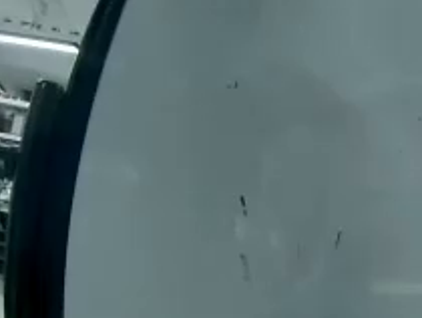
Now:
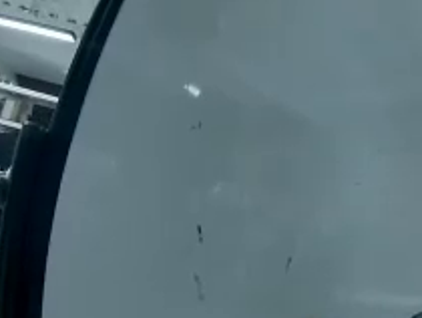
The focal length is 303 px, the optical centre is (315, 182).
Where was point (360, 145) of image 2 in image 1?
[397, 121]
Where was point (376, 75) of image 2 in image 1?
[406, 47]
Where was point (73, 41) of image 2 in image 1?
[77, 46]
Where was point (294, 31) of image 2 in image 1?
[321, 0]
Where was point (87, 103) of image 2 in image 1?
[103, 80]
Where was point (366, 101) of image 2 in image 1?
[399, 74]
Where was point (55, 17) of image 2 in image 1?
[57, 30]
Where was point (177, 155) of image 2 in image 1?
[209, 136]
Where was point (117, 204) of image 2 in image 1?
[144, 193]
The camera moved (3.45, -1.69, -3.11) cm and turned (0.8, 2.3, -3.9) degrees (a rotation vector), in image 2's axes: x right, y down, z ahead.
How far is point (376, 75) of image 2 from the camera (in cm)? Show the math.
Same point in image 1: (406, 47)
Lens distortion: too large to triangulate
Depth by eye ≈ 46.1 cm
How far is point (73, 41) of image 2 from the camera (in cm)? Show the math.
Same point in image 1: (77, 46)
Lens distortion: too large to triangulate
Depth by eye ≈ 269.7 cm
